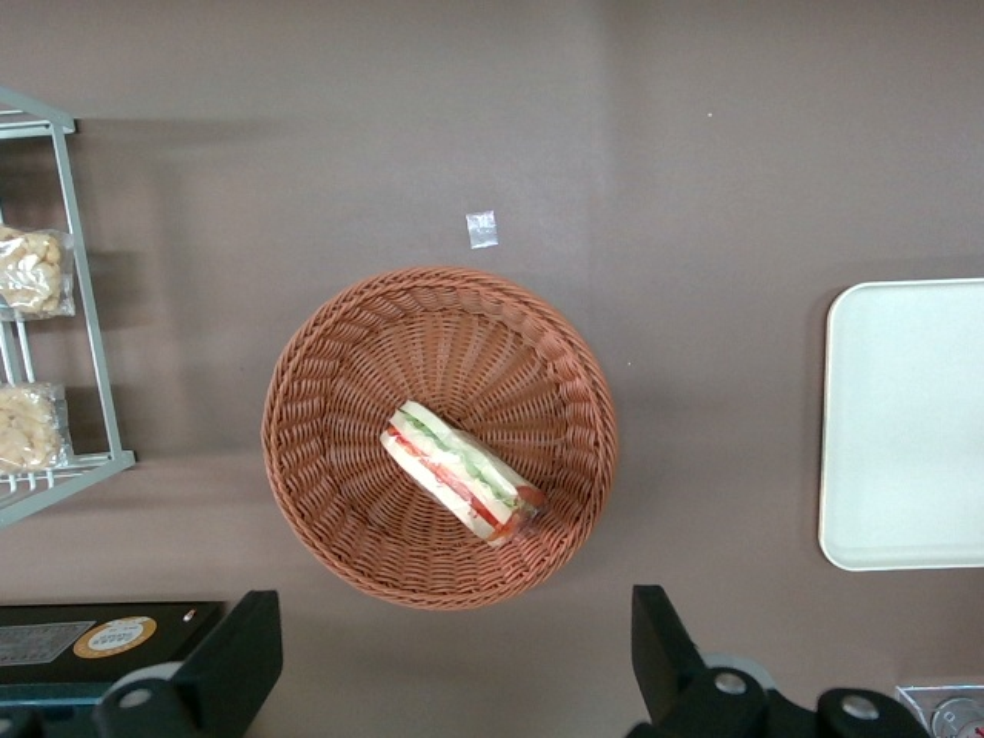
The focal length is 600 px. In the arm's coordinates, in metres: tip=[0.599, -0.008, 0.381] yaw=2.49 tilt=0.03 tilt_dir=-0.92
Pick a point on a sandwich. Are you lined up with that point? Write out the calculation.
Sandwich: pixel (457, 471)
Spot straight below the gripper: (492, 371)
Offset right in the image ≈ -0.026 m
Offset up in the image ≈ -0.066 m
Image right, in the arm's axes = (cos(yaw), sin(yaw)) = (cos(2.49), sin(2.49)) = (-0.795, 0.606)
Image up, in the arm's axes = (-sin(yaw), cos(yaw)) = (-0.606, -0.795)
Move = offset right × image right + offset up × image up = -0.026 × (-0.795, 0.606) + (-0.066) × (-0.606, -0.795) = (0.061, 0.037) m
New position = tip + move = (0.599, -0.008) + (0.061, 0.037) = (0.660, 0.029) m
Distance to move = √(0.061² + 0.037²) = 0.071 m
Lined up (within 0.02 m)? 0.071 ≥ 0.02, so no
